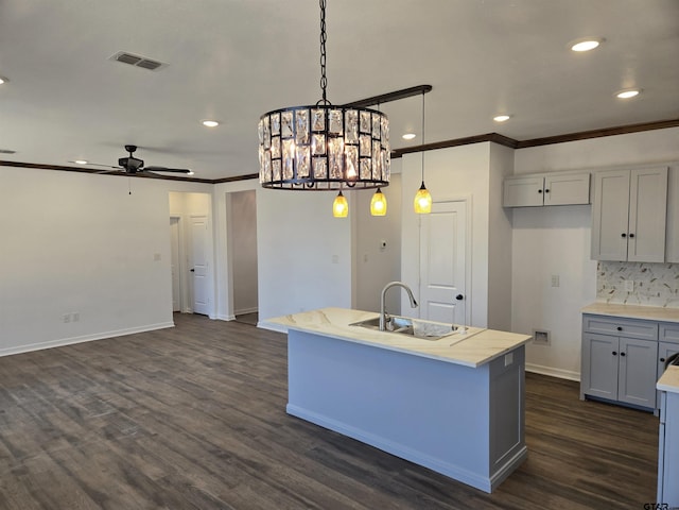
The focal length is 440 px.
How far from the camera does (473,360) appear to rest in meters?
2.56

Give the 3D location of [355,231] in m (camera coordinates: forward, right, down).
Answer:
(6.23, 0.23, -0.33)

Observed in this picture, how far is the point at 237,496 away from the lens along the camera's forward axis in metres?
2.74

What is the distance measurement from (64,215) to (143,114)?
372 cm

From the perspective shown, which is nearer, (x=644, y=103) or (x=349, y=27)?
(x=349, y=27)

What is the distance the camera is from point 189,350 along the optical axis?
20.3 feet

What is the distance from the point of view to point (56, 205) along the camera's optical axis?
6.44m

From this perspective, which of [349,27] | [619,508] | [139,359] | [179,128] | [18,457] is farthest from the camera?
[139,359]

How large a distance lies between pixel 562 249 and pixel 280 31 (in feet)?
12.6

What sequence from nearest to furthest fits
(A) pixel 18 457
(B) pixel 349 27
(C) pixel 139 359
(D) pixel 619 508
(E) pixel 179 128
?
(B) pixel 349 27
(D) pixel 619 508
(A) pixel 18 457
(E) pixel 179 128
(C) pixel 139 359

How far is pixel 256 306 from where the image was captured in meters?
9.20

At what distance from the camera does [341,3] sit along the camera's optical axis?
6.34 feet

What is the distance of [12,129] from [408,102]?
3696mm

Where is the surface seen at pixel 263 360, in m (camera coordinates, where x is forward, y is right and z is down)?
(5.61, -0.96, 1.33)

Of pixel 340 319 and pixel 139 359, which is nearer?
pixel 340 319

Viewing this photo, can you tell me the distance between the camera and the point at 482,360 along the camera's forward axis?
2578mm

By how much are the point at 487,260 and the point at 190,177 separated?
546cm

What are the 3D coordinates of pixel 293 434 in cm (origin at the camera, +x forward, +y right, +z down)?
(357, -37, 144)

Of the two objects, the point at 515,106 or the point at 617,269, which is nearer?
the point at 515,106

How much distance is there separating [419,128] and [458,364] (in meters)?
2.40

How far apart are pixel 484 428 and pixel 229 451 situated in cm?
184

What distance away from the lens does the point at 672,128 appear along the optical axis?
4.07 meters

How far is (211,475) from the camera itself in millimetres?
2977
